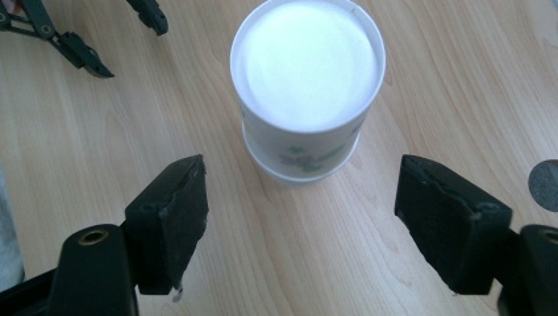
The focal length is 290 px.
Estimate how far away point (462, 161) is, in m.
0.275
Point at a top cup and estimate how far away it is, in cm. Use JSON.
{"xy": [305, 84], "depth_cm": 11.3}
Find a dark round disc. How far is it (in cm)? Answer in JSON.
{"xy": [544, 183], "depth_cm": 26.7}
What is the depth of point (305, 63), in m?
0.114
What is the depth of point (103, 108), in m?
0.303
